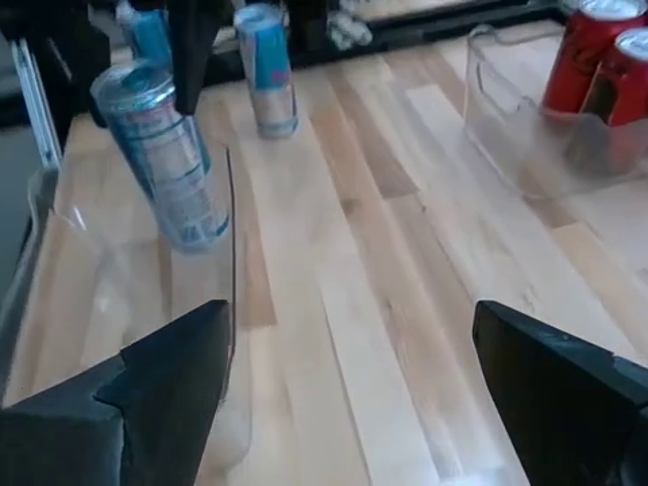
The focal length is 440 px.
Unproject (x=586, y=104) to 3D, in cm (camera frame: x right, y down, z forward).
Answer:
(24.8, -13.1, 42.1)

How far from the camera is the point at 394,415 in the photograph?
0.317 meters

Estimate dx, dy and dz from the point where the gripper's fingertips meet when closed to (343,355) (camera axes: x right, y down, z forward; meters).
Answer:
(0.008, 0.070, 0.241)

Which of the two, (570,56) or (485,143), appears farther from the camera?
(485,143)

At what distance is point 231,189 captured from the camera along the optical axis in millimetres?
487

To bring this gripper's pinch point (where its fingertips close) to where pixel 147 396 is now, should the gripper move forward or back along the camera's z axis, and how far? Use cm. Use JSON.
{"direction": "back", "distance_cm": 4.7}

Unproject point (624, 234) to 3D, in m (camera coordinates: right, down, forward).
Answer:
(0.273, -0.008, 0.406)

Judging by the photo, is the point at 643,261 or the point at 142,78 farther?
the point at 643,261

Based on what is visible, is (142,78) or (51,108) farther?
(51,108)

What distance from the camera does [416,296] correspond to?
38.0 centimetres

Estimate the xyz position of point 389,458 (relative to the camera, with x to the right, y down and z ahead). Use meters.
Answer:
(0.044, 0.147, 0.299)

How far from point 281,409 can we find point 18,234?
36.8 cm

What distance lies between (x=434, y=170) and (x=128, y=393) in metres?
0.456

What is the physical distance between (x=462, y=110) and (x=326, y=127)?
169mm

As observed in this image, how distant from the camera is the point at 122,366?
0.069m

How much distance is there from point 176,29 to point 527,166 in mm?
378

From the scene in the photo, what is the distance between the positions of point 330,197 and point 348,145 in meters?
0.089

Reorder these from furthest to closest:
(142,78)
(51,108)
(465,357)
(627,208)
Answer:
(51,108), (627,208), (465,357), (142,78)

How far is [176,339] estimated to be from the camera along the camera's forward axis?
7.9cm

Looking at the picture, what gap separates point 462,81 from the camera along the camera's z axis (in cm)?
58.7

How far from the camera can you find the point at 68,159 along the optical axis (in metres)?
0.549

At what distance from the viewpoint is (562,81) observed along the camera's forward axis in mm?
467

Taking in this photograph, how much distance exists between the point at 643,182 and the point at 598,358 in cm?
46.3

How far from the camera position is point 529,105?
14.77 inches

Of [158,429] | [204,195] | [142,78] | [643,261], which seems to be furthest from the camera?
[643,261]

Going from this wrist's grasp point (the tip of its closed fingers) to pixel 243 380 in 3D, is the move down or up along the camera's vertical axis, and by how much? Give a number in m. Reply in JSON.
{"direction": "down", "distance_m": 0.088}

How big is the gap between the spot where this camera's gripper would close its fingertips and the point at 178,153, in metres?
0.206
